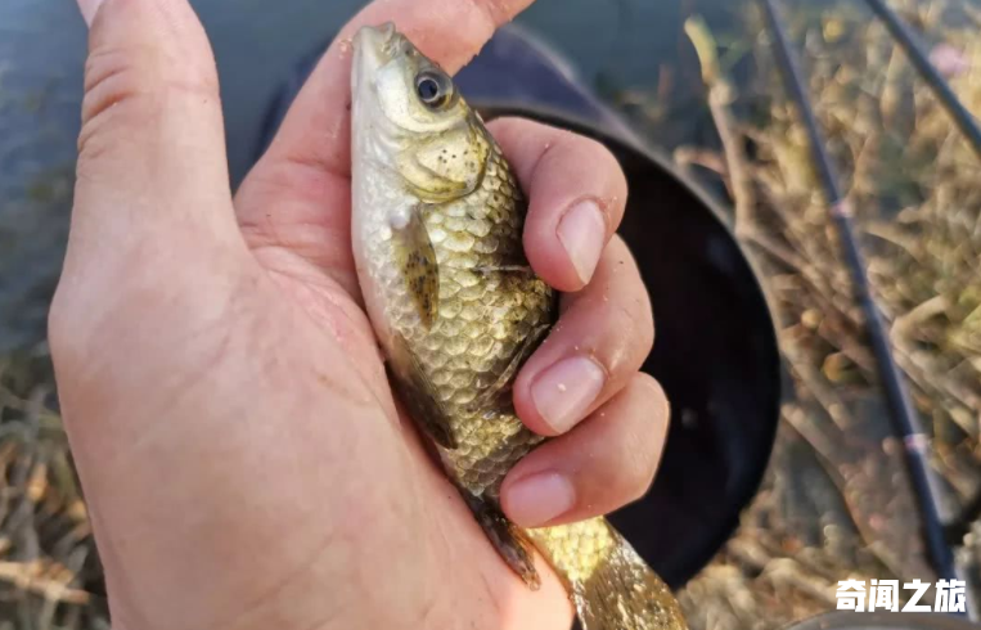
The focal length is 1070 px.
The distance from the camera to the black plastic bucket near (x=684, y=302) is 52 cm.
